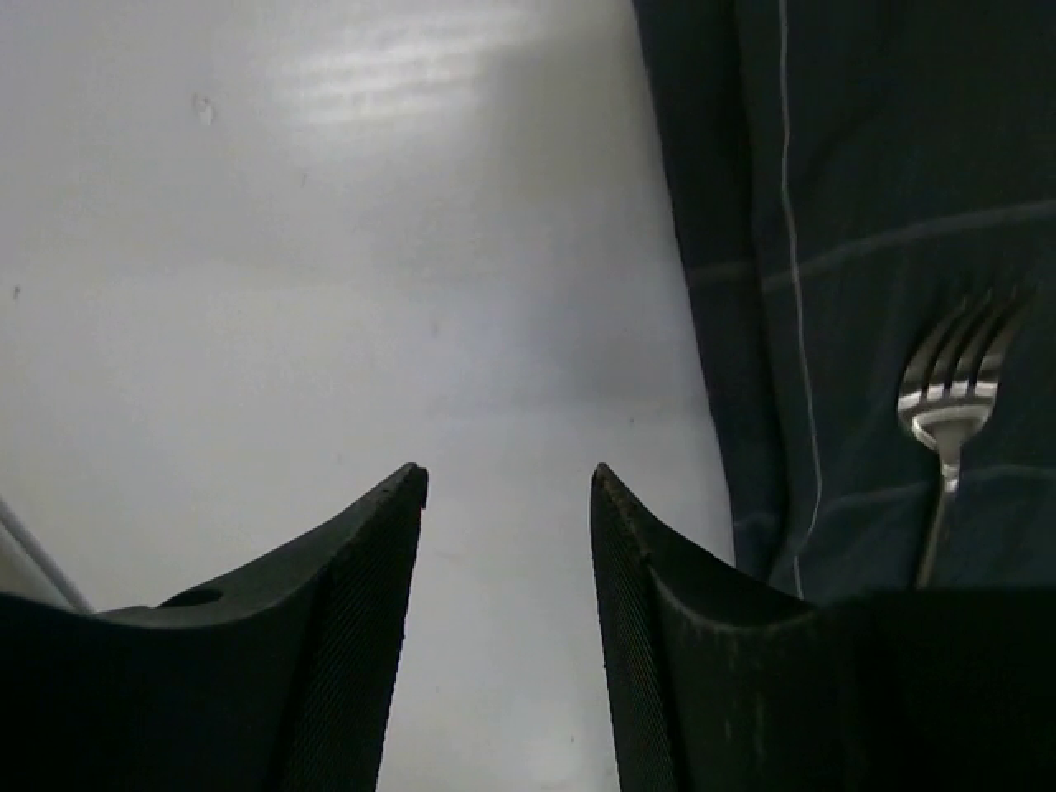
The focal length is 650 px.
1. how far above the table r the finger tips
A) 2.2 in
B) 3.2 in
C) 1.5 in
A) 2.2 in
